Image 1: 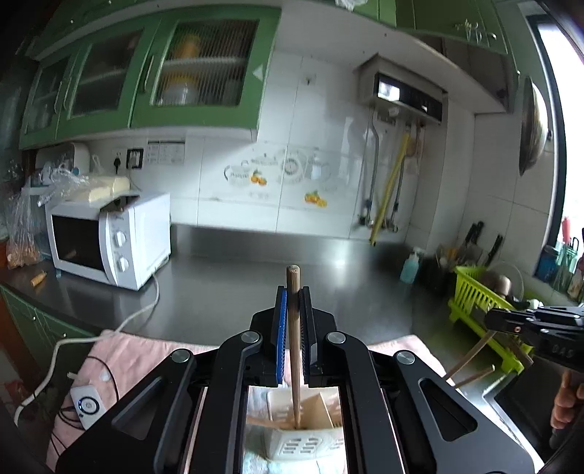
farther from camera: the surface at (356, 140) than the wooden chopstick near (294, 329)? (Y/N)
Y

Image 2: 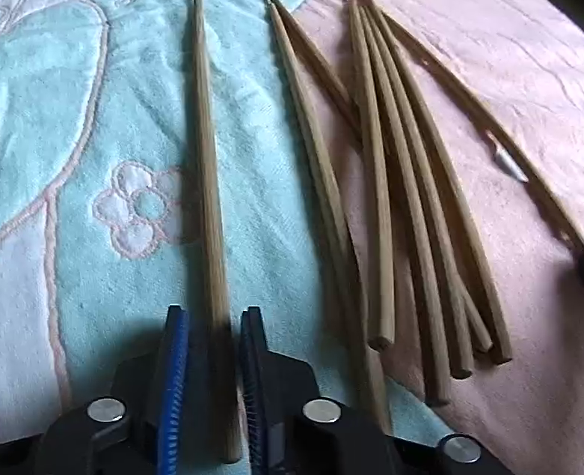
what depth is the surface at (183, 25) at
22.0 cm

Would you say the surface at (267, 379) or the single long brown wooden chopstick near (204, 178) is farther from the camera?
the single long brown wooden chopstick near (204, 178)

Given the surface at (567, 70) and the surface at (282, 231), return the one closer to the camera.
the surface at (282, 231)

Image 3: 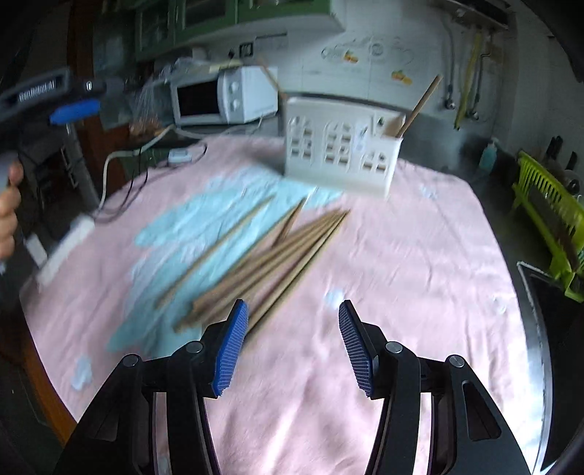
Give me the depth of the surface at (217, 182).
39.6 cm

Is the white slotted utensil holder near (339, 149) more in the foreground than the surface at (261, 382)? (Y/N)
N

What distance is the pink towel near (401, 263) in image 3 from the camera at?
25.0 cm

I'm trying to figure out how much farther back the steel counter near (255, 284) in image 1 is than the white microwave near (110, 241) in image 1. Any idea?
26.9 cm

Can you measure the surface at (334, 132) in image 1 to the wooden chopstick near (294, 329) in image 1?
88.7 cm

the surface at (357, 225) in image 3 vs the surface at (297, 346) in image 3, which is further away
the surface at (357, 225) in image 3

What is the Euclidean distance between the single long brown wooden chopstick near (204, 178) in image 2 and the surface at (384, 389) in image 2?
9.3 cm

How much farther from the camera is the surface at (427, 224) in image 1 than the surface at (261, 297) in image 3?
68.7 cm

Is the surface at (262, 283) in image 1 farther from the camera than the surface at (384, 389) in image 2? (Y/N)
Y

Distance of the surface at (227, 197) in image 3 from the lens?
35.3 cm

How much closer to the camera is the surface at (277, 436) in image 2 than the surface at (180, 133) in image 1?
57.8 cm

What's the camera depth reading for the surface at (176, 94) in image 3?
78.3 cm

